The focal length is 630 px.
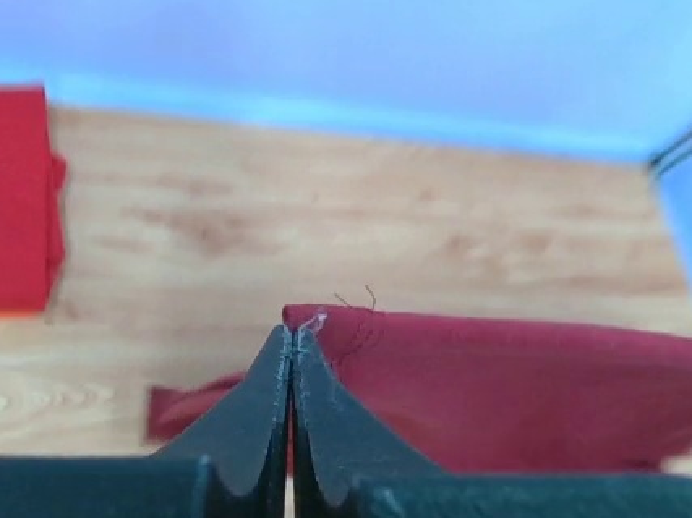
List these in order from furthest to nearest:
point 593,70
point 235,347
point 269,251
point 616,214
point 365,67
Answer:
1. point 616,214
2. point 593,70
3. point 365,67
4. point 269,251
5. point 235,347

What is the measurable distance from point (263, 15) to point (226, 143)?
153 mm

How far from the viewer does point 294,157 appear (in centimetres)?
75.0

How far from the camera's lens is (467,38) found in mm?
720

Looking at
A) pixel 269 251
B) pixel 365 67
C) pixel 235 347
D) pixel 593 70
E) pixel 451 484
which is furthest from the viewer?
pixel 593 70

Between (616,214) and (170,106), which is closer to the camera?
(170,106)

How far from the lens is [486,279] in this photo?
0.779 m

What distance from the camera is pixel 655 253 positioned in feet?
2.999

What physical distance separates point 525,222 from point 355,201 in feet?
0.790

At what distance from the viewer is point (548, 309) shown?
2.607 feet

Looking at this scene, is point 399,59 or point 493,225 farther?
point 493,225

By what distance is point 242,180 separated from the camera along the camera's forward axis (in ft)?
2.330

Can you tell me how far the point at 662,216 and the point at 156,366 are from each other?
0.755 m

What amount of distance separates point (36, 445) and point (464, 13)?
598mm

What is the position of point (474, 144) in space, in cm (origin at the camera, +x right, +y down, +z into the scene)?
(17.2, -15.5, 87.4)

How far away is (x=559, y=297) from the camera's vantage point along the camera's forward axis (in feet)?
2.661

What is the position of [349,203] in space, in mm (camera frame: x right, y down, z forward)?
(3, -66, 752)

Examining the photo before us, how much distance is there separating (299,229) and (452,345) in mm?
507

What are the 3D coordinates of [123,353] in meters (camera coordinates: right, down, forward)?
(-0.208, 0.089, 0.577)

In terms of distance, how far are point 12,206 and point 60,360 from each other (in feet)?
0.475

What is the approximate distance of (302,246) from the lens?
0.702 metres

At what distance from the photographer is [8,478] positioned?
3.1 cm

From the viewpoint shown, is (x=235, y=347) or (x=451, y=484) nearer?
(x=451, y=484)
